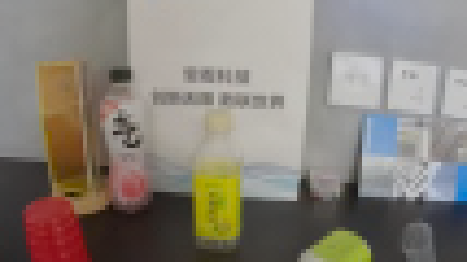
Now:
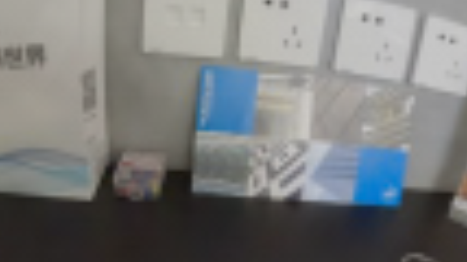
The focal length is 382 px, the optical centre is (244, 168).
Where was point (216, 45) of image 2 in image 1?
[374, 100]
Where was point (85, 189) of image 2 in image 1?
[291, 193]
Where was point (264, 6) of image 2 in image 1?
[401, 75]
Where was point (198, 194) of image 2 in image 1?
[362, 196]
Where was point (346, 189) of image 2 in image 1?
[450, 192]
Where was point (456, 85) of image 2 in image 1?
out of view
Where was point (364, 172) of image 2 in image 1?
[460, 180]
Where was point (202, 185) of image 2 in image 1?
[366, 190]
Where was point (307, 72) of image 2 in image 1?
[426, 117]
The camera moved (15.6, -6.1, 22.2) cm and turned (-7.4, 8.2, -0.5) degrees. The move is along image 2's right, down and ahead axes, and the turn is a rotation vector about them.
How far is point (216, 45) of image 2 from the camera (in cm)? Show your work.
Same point in image 1: (374, 100)
Lens distortion: too large to triangulate
Estimated depth: about 38.0 cm
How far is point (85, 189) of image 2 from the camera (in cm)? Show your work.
Same point in image 1: (291, 193)
Lens distortion: too large to triangulate
Estimated depth: about 37.4 cm
